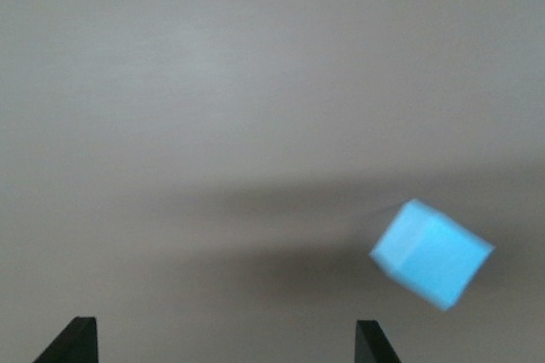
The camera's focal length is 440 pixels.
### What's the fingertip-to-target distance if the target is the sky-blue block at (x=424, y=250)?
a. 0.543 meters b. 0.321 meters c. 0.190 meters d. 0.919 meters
c. 0.190 meters

